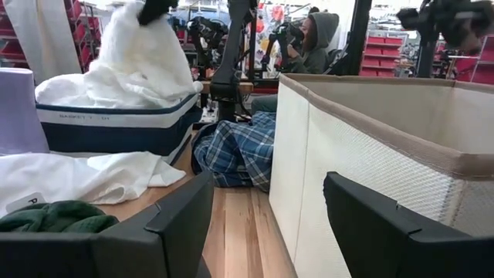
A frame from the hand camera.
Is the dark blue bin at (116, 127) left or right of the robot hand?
left

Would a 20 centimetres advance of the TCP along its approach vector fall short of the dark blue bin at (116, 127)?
Yes

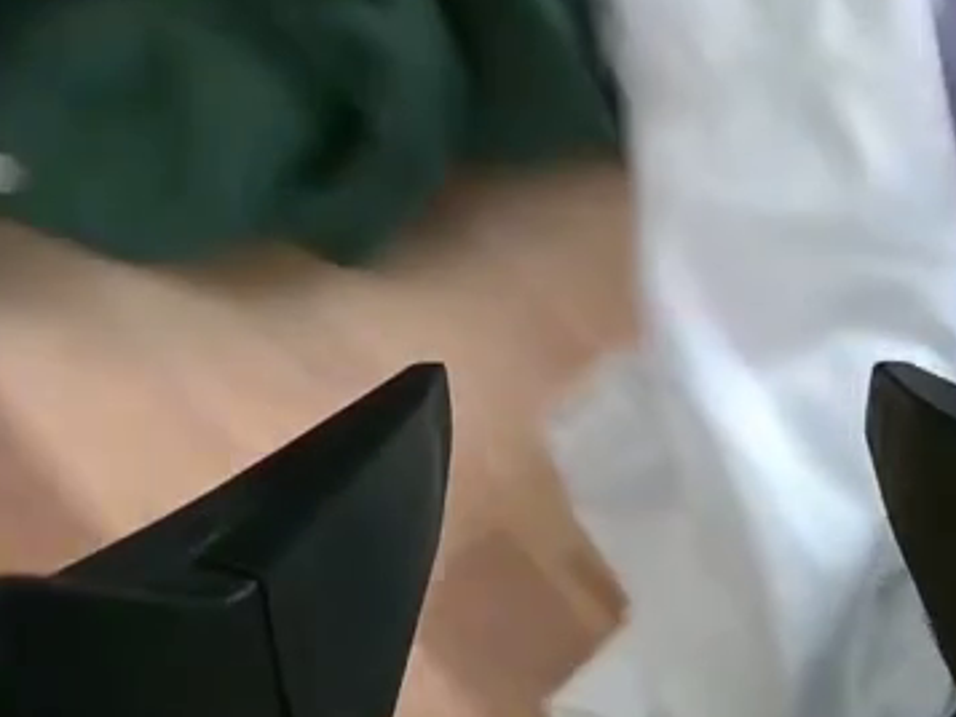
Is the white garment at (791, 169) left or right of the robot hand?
right

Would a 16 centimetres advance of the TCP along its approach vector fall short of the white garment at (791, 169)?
No

